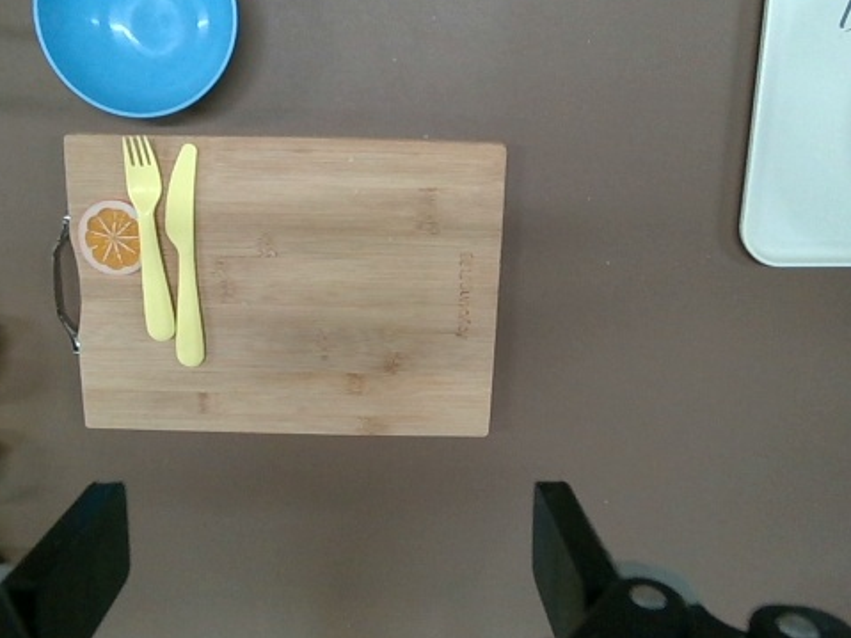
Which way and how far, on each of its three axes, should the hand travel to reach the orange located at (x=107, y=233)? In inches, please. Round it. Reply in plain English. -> 8 inches left, 1 inch up and 14 inches forward from the fingertips.
